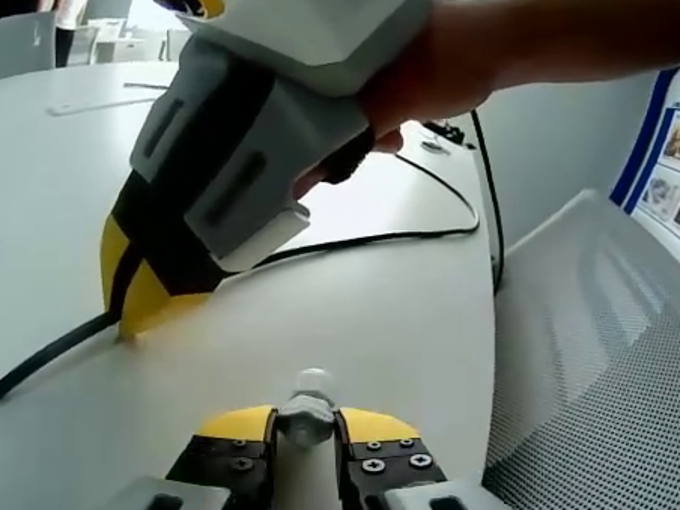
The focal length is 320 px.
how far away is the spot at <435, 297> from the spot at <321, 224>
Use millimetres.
Estimated: 112 mm.
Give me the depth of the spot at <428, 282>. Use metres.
Its depth is about 0.260 m.
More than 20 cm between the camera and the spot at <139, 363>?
No.
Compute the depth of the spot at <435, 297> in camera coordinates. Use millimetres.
Depth: 245 mm.
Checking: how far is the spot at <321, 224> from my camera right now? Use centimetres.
Close to 26.9 cm.
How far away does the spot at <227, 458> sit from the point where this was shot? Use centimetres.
The depth is 6.7 cm.
